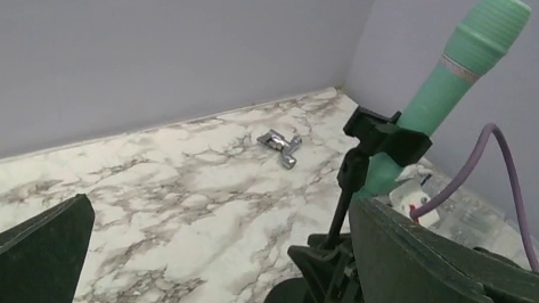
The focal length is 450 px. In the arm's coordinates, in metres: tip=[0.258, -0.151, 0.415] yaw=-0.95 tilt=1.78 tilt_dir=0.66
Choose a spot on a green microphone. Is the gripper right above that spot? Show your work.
Green microphone: pixel (486, 34)
Spot straight below the gripper: below the picture
Gap right in the picture ≈ 0.198 m
Gap up in the picture ≈ 0.221 m
Picture right, in the arm's axes = (cos(yaw), sin(yaw)) = (cos(-0.95), sin(-0.95)) = (0.582, -0.813)
Picture up, in the arm's axes = (-sin(yaw), cos(yaw)) = (0.813, 0.582)
Move = gap right * picture right + gap up * picture up = 0.198 * (0.582, -0.813) + 0.221 * (0.813, 0.582) = (0.295, -0.032) m
New position = tip + move = (0.258, -0.151) + (0.295, -0.032) = (0.553, -0.183) m
Length of the move = sqrt(0.295^2 + (-0.032)^2) = 0.297 m
Lined up (within 0.02 m)? 0.297 >= 0.02, so no
